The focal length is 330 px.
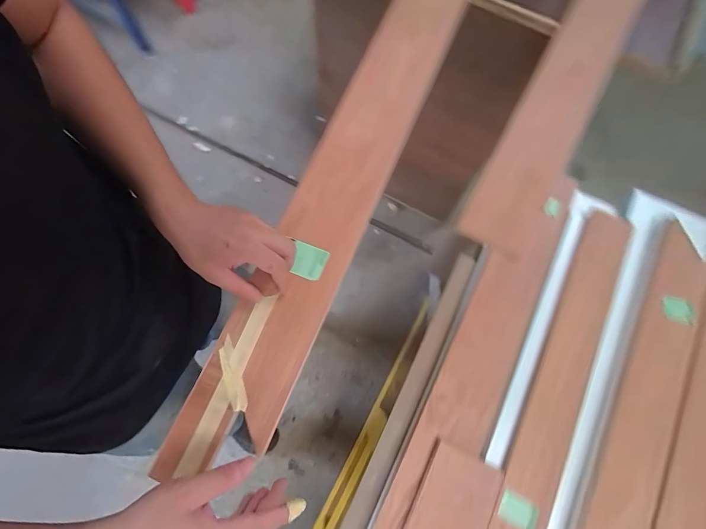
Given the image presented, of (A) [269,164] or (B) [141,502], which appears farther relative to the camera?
(A) [269,164]

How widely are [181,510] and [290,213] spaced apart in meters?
0.307

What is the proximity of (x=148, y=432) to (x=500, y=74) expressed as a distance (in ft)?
3.132

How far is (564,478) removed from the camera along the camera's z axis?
0.613 meters

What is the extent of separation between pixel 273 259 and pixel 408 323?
934 millimetres

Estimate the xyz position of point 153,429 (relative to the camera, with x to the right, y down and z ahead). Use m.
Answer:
(-0.339, 0.281, 0.565)

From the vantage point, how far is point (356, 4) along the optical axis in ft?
2.438

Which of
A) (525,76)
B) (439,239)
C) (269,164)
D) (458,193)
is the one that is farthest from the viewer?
(269,164)

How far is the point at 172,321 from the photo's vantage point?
398 mm

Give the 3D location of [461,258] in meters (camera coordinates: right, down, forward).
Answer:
(0.238, -0.014, 0.727)

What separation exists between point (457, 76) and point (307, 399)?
1.123 metres

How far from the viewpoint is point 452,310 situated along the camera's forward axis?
72.2cm

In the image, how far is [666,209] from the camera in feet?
2.431

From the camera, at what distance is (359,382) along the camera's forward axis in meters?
1.231

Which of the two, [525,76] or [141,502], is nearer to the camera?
[141,502]

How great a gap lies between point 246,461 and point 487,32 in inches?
30.06

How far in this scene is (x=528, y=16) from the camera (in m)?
0.531

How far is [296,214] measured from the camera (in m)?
0.415

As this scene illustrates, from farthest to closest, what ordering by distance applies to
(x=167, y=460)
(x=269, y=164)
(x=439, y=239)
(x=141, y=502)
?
(x=269, y=164) → (x=439, y=239) → (x=167, y=460) → (x=141, y=502)

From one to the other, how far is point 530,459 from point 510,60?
0.787m

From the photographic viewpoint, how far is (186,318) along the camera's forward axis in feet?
1.387

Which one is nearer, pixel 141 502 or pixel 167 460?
pixel 141 502

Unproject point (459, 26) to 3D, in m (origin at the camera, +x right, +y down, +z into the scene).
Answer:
(0.205, -0.456, 0.637)
